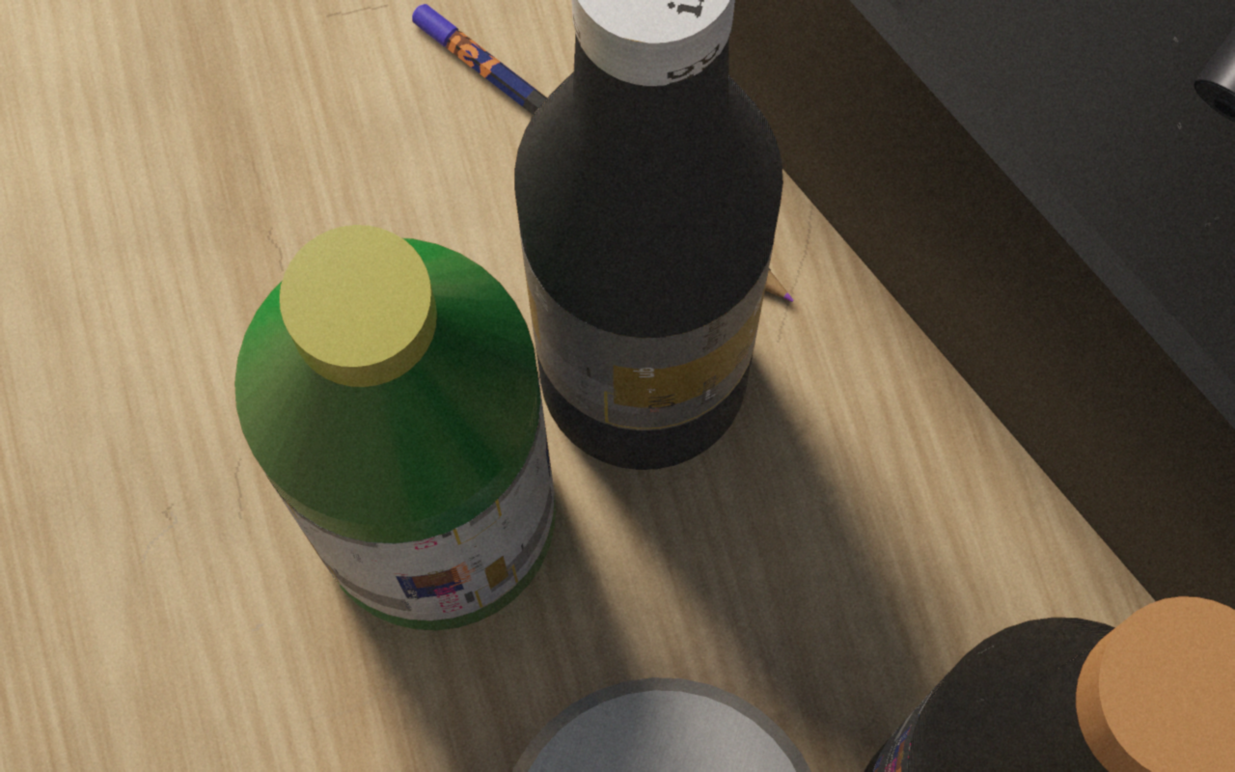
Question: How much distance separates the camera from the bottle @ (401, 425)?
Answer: 422 mm

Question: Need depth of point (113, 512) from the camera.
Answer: 568 mm

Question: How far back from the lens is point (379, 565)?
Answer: 481 mm

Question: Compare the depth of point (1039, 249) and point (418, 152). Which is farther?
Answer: point (418, 152)

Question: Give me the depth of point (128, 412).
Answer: 577 mm

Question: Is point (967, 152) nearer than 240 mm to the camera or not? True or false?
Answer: false

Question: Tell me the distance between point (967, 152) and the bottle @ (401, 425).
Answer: 154 mm

